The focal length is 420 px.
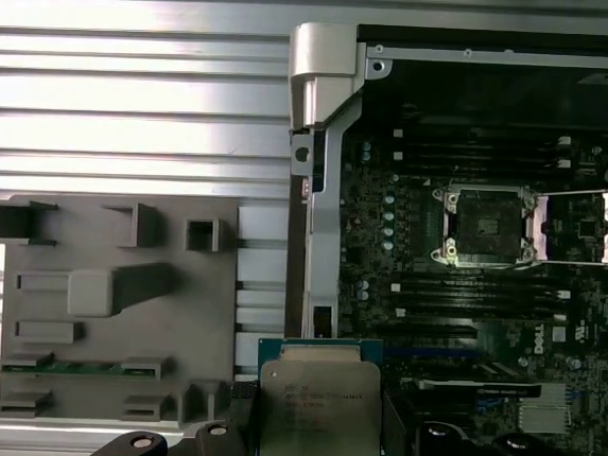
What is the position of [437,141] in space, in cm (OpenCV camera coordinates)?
(12.1, -7.8, 38.5)

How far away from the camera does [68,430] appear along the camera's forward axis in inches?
15.20

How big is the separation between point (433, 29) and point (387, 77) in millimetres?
36

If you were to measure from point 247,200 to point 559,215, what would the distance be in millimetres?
288

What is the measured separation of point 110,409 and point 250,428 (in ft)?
1.066

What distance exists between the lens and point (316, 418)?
14.8cm

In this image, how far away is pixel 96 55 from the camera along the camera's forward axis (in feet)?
1.336

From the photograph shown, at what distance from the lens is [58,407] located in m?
0.382

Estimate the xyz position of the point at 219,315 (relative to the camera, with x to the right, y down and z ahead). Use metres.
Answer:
(-0.080, 0.082, 0.391)

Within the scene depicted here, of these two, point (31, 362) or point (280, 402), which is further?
point (31, 362)

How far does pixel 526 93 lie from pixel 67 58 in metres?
0.409

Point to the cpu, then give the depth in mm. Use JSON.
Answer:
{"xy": [319, 404], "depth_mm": 148}

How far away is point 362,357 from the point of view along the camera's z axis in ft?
0.522

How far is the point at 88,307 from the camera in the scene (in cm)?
25.0

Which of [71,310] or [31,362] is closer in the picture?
[71,310]

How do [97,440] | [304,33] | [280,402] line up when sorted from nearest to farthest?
[280,402] → [304,33] → [97,440]

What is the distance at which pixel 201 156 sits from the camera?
0.405 m

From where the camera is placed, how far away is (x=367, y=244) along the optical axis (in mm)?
381
